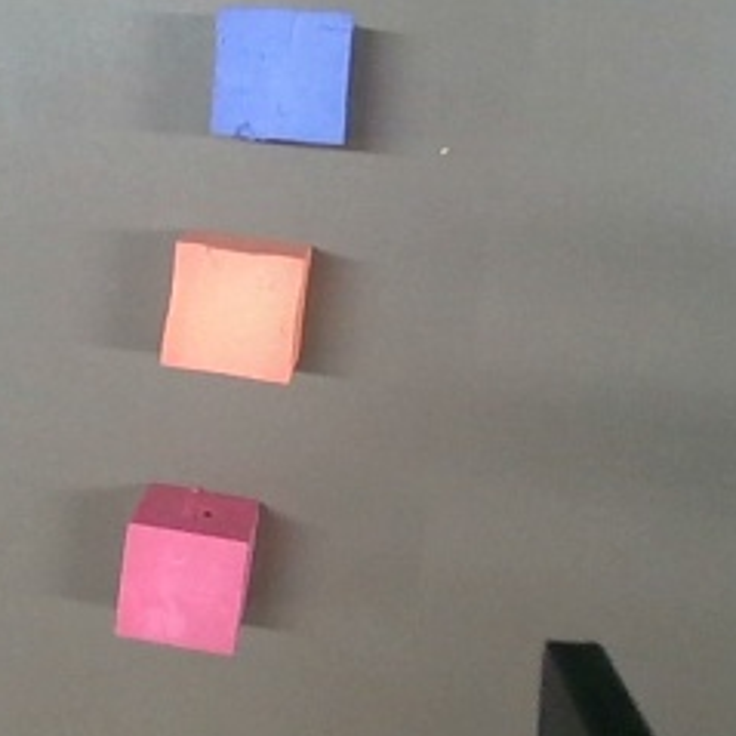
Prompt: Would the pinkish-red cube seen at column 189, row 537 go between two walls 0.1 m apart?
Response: Yes.

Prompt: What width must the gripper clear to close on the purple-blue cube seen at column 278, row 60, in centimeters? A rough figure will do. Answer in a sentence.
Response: A grasp on the purple-blue cube seen at column 278, row 60 requires a jaw opening of about 6 cm.

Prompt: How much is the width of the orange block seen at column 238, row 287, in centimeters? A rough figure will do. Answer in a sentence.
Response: The orange block seen at column 238, row 287 has a width of 6 cm.

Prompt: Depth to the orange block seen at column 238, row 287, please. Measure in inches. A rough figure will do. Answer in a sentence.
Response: In this image, the depth of the orange block seen at column 238, row 287 is roughly 22 in.

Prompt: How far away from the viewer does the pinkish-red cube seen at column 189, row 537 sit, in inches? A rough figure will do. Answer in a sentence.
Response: The camera sees the pinkish-red cube seen at column 189, row 537 at a depth of 23 in.

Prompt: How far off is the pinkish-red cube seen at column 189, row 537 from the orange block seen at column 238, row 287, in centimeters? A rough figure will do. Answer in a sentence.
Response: The Euclidean distance from the orange block seen at column 238, row 287 to the pinkish-red cube seen at column 189, row 537 measures 12 cm.

